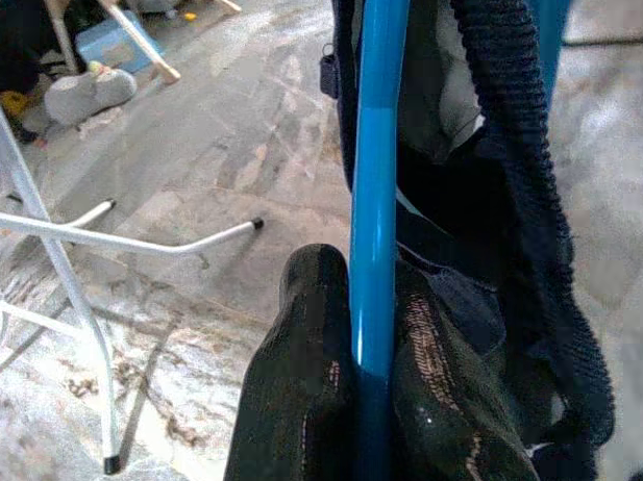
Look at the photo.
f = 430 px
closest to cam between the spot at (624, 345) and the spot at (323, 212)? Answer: The spot at (624, 345).
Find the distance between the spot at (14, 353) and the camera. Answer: Around 1056mm.
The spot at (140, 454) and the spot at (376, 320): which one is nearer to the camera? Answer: The spot at (376, 320).
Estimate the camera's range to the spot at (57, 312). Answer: Around 1101mm.
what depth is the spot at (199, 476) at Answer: Around 751mm.
